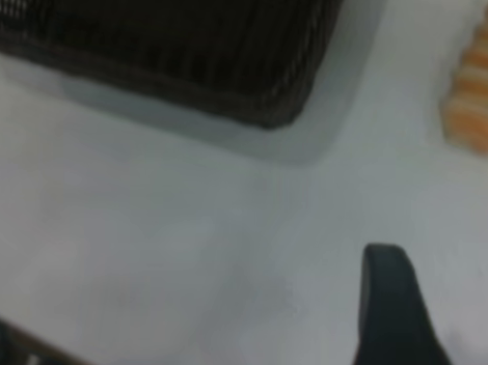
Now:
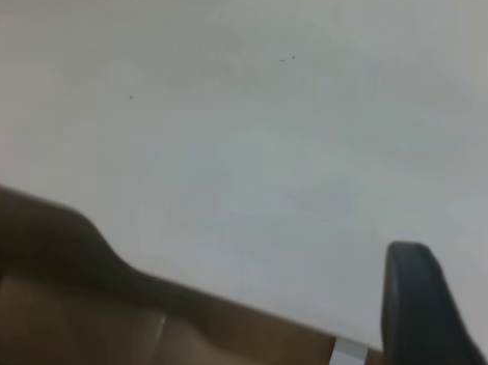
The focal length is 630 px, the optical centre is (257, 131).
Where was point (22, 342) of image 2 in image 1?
out of view
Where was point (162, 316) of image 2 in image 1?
out of view
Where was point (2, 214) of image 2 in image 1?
hidden
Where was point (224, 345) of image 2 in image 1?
out of view
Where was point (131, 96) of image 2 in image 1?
[305, 309]
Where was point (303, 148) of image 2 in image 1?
out of view
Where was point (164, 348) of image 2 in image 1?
out of view
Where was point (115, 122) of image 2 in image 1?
[289, 340]
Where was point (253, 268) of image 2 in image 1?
out of view
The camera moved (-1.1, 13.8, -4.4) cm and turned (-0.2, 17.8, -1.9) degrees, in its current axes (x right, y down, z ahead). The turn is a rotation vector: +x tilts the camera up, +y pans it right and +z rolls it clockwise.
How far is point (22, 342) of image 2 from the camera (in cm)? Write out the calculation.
In image 1: out of view, so can't triangulate
Depth: about 125.9 cm
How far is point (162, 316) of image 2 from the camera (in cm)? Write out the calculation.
In image 1: out of view, so can't triangulate
Depth: about 127.6 cm
